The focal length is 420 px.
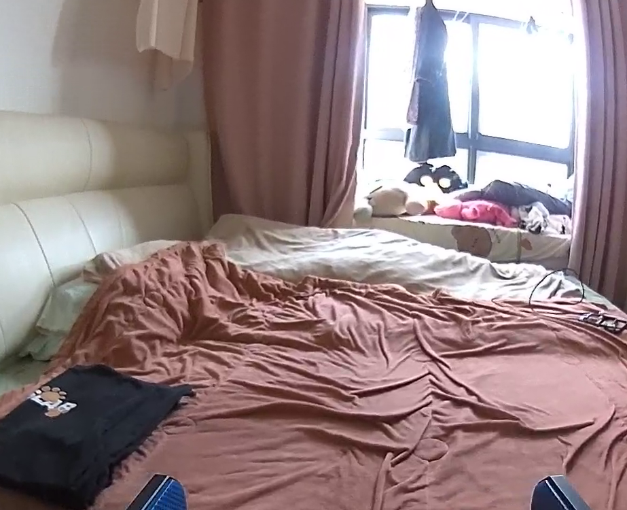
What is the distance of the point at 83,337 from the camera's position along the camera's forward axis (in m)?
0.835

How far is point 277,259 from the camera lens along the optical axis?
4.646 ft

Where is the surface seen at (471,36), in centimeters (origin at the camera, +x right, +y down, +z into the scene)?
(92.2, -144.0, 226.6)

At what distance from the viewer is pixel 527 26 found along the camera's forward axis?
6.414 feet

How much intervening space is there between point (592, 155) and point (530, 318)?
1153 mm

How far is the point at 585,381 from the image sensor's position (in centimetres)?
69.4

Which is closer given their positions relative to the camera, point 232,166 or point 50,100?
point 50,100

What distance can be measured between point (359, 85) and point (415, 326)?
1252 millimetres

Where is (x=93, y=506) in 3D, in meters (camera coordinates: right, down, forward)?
(-0.268, 0.270, 0.373)

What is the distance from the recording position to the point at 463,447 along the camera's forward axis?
0.502 m

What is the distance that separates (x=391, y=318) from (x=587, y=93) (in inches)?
60.47

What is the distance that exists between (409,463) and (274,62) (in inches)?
70.82

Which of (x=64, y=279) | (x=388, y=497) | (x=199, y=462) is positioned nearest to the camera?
(x=388, y=497)

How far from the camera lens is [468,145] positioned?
2542 mm

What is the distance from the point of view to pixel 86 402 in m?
0.583

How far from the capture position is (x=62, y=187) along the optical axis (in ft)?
3.520

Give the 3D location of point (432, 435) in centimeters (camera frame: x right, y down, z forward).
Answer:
(16.9, 25.3, 53.9)

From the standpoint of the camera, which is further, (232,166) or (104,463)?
(232,166)

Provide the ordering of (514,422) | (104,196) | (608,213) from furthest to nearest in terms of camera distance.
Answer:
(608,213) → (104,196) → (514,422)

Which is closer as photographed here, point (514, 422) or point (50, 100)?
point (514, 422)

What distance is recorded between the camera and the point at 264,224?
166.8 cm

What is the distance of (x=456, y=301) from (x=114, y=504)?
3.243ft

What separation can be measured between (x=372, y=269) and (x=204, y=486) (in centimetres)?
100.4
